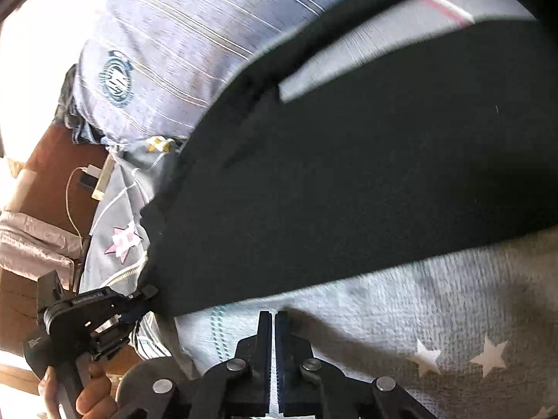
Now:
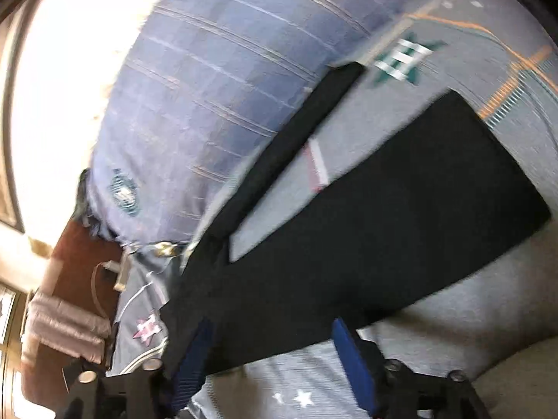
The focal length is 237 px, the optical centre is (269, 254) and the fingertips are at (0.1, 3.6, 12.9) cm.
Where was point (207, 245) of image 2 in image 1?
[239, 92]
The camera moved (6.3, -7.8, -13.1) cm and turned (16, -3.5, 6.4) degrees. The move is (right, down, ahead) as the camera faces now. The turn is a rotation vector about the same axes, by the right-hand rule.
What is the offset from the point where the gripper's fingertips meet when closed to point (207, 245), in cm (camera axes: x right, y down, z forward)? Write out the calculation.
Match in image 1: (239, 92)
Lens distortion: too large to triangulate
Depth ≈ 36.2 cm
Right of the camera ≈ -9.8 cm
Down from the camera ≈ -1.5 cm
Offset = (right, down, depth) - fingertips = (-9.8, -1.5, 36.2) - (0.1, 3.6, 12.9) = (-9.9, -5.1, 23.3) cm
Between the fingers? no
